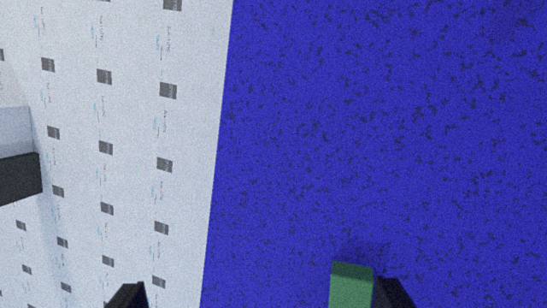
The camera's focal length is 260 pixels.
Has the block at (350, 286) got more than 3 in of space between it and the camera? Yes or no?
Yes
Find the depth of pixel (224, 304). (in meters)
It's about 0.213 m away.
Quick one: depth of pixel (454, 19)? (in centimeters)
Looks like 12.6 cm.
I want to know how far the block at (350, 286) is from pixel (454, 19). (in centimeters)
My estimate is 15.5 cm.
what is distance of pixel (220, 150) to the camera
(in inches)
The depth is 7.1 in.
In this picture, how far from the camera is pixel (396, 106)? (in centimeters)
About 14.3 cm.
